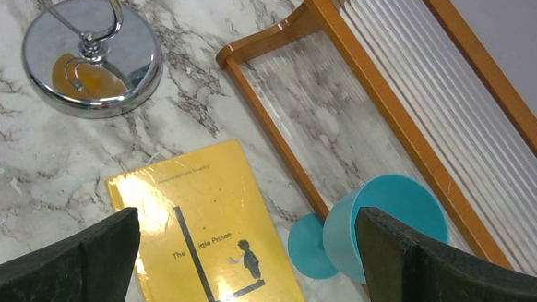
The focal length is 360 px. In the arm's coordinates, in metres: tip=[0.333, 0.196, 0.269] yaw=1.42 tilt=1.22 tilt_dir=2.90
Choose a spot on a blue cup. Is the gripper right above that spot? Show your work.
Blue cup: pixel (311, 257)
Spot straight below the gripper: (196, 262)
Gap right in the image ≈ 0.129 m
Gap up in the image ≈ 0.009 m
Image right, in the arm's axes = (cos(yaw), sin(yaw)) = (cos(1.42), sin(1.42)) = (0.150, 0.989)
Image up, in the arm's axes = (-sin(yaw), cos(yaw)) = (-0.989, 0.150)
Move = gap right × image right + gap up × image up = 0.129 × (0.150, 0.989) + 0.009 × (-0.989, 0.150) = (0.010, 0.129) m
Goal = tip + move = (0.333, 0.196) + (0.010, 0.129) = (0.343, 0.325) m
Distance to move = √(0.010² + 0.129²) = 0.129 m
Lined up (within 0.02 m)? 0.129 ≥ 0.02, so no
